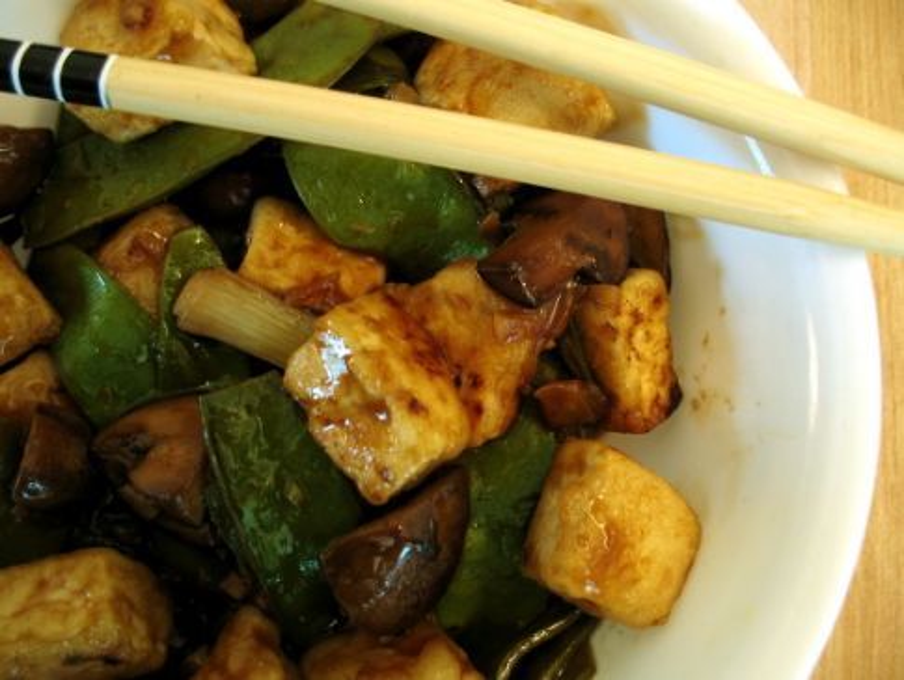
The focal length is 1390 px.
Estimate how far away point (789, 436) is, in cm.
21.7
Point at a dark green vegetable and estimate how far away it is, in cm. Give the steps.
Location: (276, 500)
Edges: (243, 382), (315, 636)
Size in pixels = √((315 − 243)² + (636 − 382)²) = 264 px
Actual size ≈ 4.2 cm
Depth = focal length × actual size / size in pixels = 1390 × 4.2 / 264 = 22.1 cm
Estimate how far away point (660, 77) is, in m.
0.21
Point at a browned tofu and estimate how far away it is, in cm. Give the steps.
Location: (379, 395)
Edges: (336, 308), (418, 481)
Size in pixels = √((418 − 336)² + (481 − 308)²) = 191 px
Actual size ≈ 3.0 cm
Depth = focal length × actual size / size in pixels = 1390 × 3.0 / 191 = 21.8 cm
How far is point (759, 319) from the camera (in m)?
0.23
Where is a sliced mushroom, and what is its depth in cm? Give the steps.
Location: (401, 557)
Edges: (347, 613), (466, 474)
Size in pixels = √((466 − 347)² + (613 − 474)²) = 183 px
Actual size ≈ 2.8 cm
Depth = focal length × actual size / size in pixels = 1390 × 2.8 / 183 = 21.3 cm
